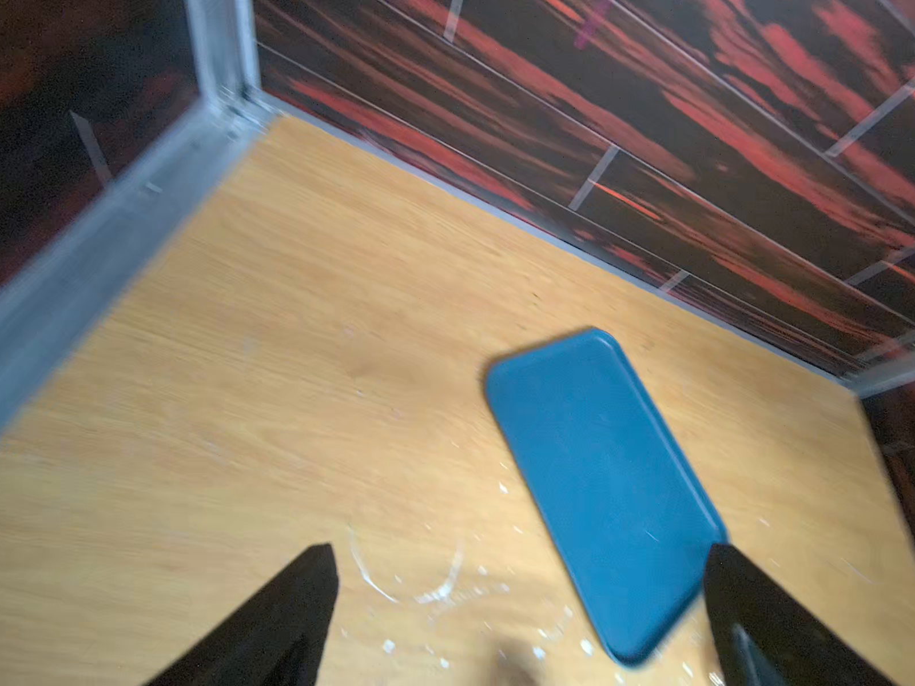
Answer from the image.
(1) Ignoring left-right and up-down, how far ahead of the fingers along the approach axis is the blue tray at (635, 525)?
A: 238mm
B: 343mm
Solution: A: 238mm
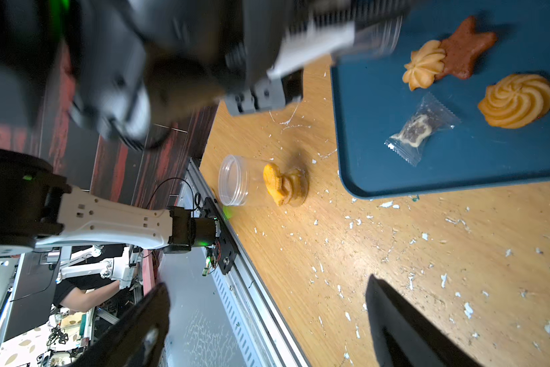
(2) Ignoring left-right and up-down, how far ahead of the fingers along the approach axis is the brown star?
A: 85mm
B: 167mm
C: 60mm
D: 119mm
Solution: B: 167mm
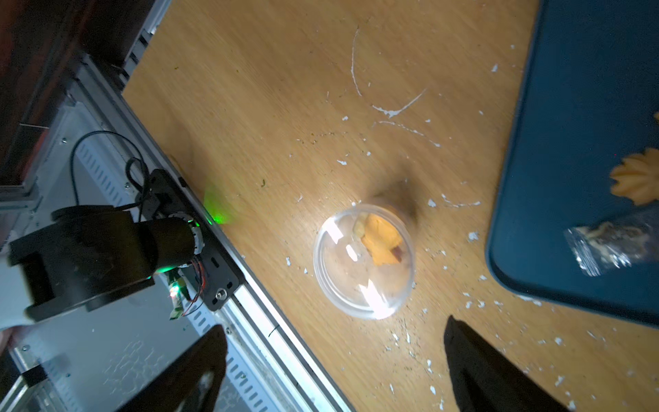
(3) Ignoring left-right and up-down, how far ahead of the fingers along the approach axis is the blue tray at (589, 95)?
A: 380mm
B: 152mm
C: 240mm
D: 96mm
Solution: B: 152mm
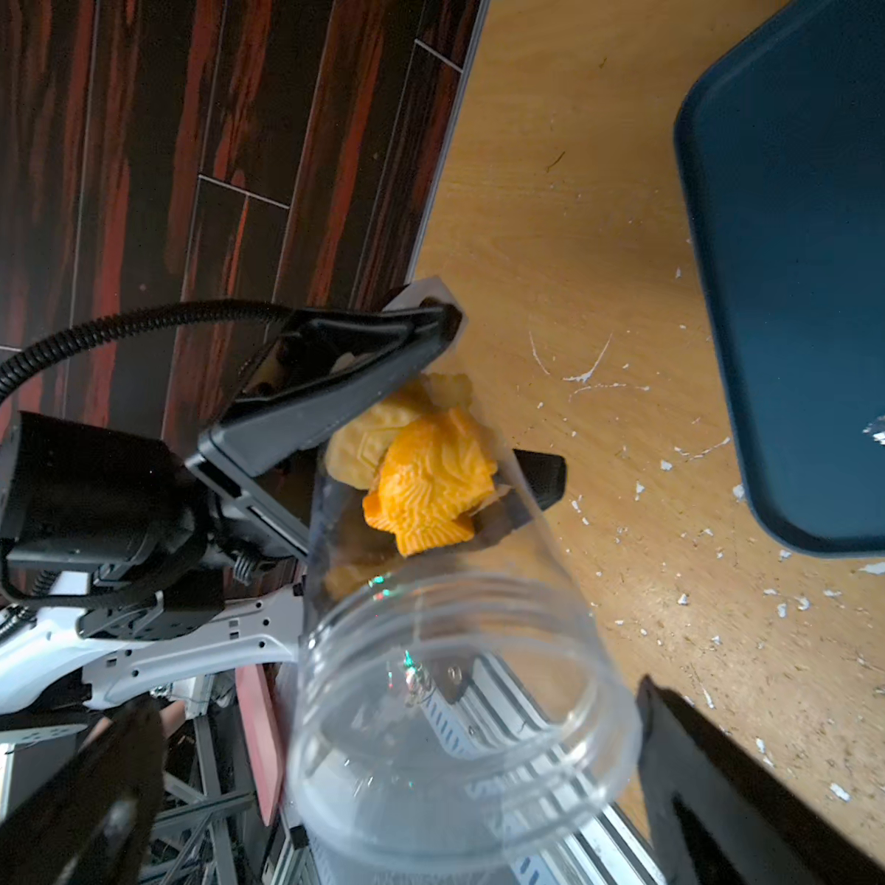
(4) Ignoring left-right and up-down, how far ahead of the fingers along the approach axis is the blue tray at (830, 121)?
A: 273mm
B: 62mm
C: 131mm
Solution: A: 273mm
